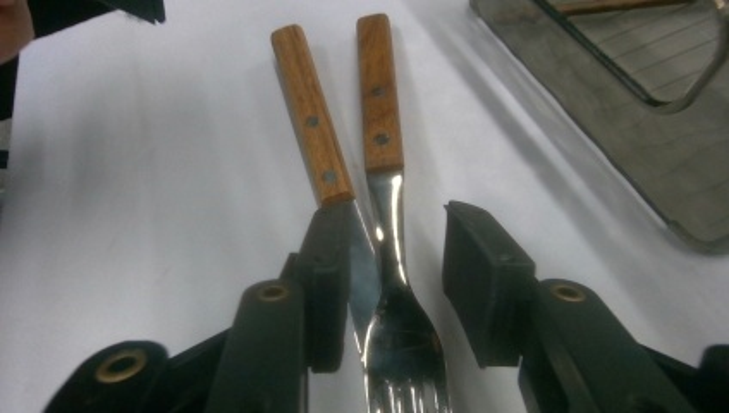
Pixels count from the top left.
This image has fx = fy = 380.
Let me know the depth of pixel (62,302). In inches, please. about 5.8 inches
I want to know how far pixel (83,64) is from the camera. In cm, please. about 21.7 centimeters
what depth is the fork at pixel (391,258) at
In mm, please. about 119 millimeters
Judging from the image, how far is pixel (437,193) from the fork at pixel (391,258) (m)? about 0.035 meters
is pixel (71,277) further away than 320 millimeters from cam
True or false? false
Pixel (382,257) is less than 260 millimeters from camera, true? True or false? true
